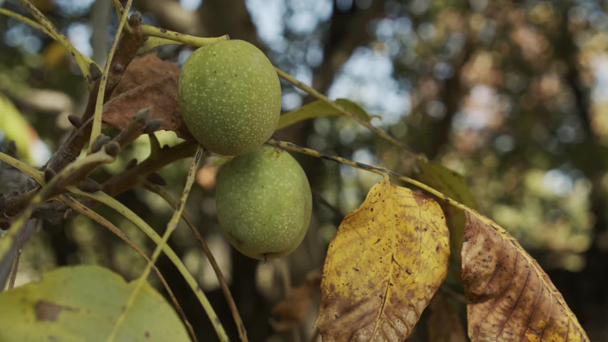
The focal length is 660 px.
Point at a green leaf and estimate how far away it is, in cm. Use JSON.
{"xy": [453, 192], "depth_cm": 31.9}
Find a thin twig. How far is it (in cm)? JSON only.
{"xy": [347, 113], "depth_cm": 31.4}
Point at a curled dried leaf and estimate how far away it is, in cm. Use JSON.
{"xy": [509, 289], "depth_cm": 26.8}
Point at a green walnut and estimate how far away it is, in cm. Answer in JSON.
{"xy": [230, 97], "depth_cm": 26.3}
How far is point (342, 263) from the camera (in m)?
0.27
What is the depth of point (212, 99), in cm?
26.1
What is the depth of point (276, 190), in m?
0.28
